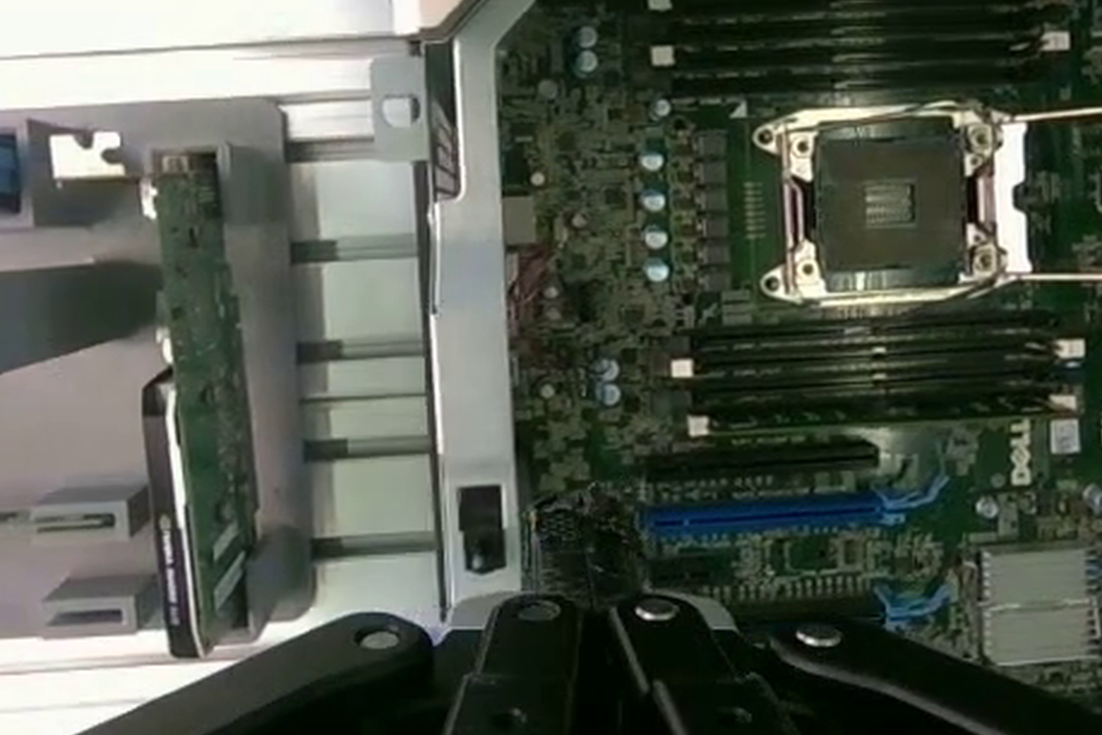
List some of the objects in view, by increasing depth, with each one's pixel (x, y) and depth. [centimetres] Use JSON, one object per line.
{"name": "green memory module", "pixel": [198, 428], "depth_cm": 30.3}
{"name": "blue plastic part", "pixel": [899, 608], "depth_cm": 35.7}
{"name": "blue plastic part", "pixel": [867, 508], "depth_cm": 35.9}

